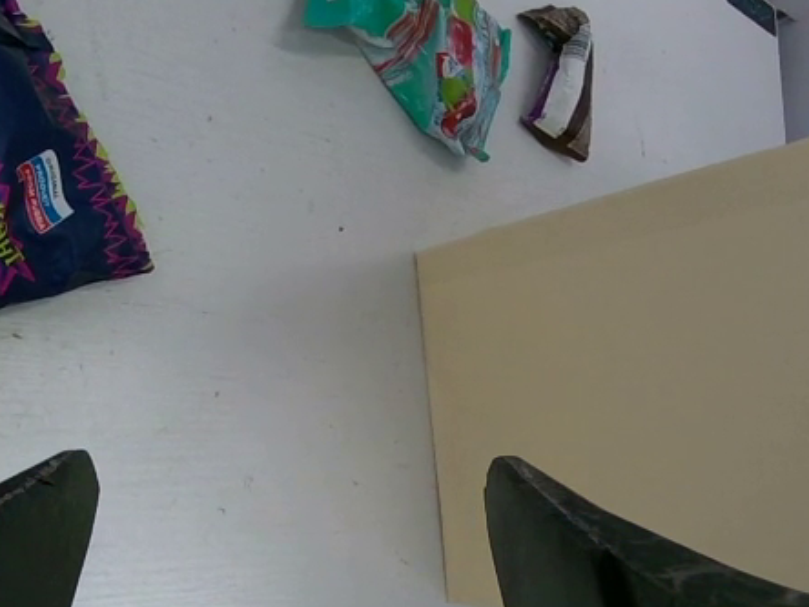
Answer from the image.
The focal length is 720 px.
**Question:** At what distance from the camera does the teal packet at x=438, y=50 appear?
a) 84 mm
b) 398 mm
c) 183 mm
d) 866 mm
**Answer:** b

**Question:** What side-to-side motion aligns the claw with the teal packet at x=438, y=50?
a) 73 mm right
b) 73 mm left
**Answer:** a

